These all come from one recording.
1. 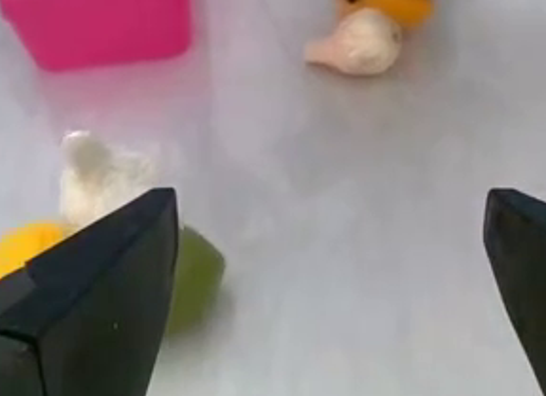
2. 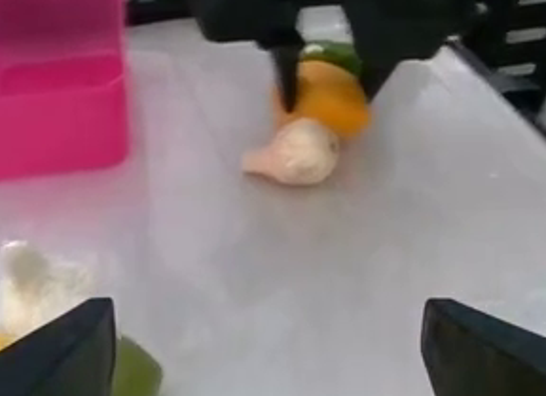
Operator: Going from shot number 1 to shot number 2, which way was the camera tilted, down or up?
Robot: Up.
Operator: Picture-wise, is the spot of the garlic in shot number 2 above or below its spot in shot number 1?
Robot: Below.
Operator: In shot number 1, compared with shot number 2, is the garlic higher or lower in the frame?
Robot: Higher.
